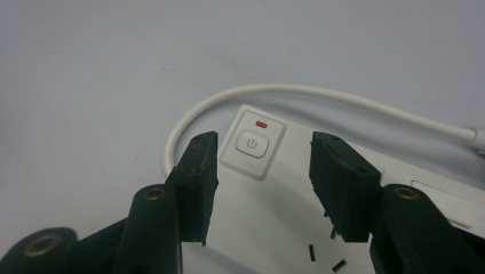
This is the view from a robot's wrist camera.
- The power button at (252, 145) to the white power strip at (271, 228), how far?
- 1.8 in.
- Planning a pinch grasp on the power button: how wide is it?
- 0.5 in.
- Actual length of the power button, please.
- 0.7 in.
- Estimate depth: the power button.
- 5.7 in.
